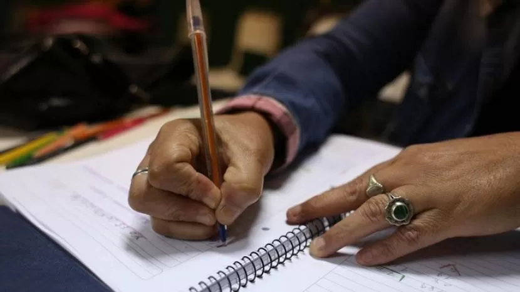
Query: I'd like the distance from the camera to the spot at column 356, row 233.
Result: roughly 49.3 centimetres
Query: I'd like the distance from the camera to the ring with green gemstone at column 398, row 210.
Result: roughly 48.3 centimetres
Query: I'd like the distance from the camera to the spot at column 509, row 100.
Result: roughly 69.9 centimetres
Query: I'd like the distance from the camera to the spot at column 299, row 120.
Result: roughly 62.5 centimetres
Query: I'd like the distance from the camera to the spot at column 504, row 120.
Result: roughly 70.1 centimetres
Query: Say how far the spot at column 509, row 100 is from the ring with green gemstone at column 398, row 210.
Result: roughly 28.1 centimetres
